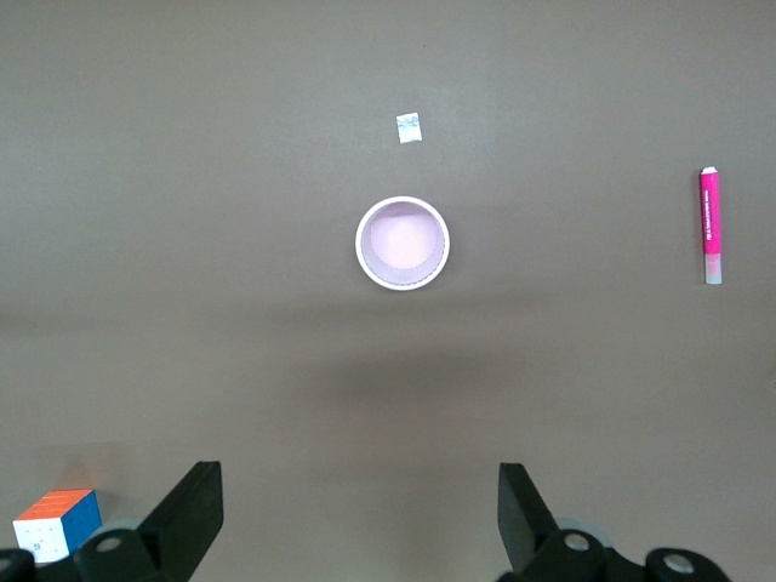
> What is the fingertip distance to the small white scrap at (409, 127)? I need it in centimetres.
About 43.3 centimetres.
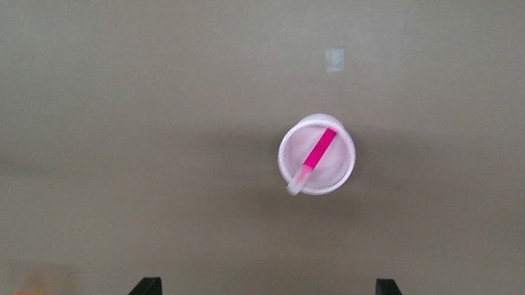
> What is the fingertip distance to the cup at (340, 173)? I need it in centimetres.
About 30.8 centimetres.
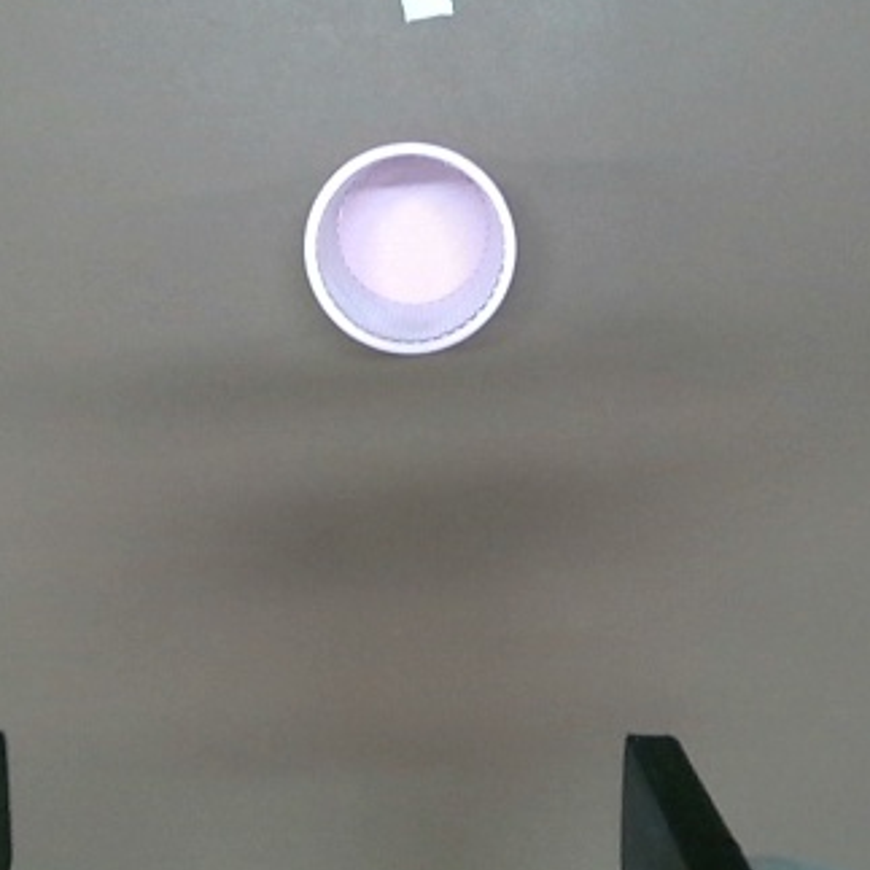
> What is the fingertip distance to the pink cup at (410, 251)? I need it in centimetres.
About 39.3 centimetres.
